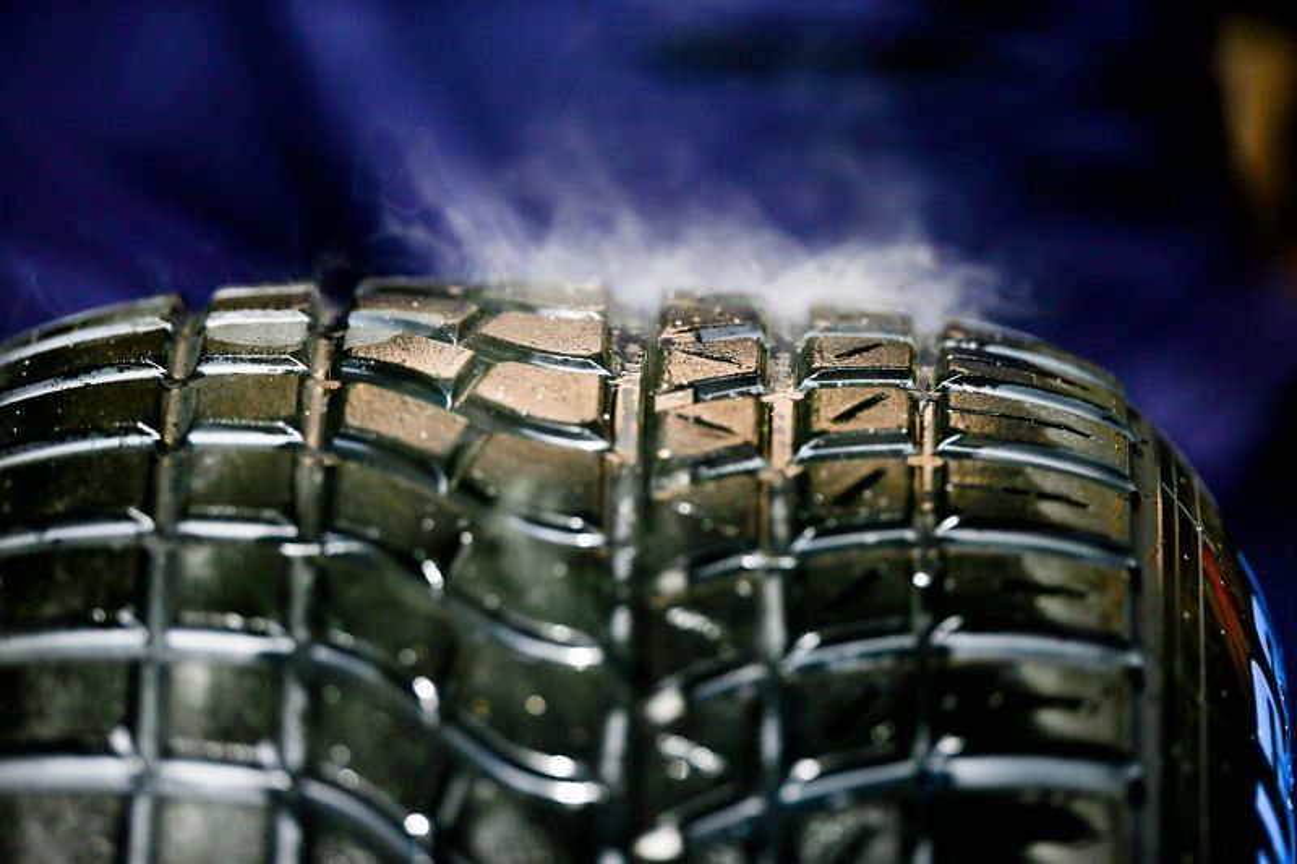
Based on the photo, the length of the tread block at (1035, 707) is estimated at 5.2 centimeters.
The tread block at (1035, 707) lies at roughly 61.7 centimeters from the camera.
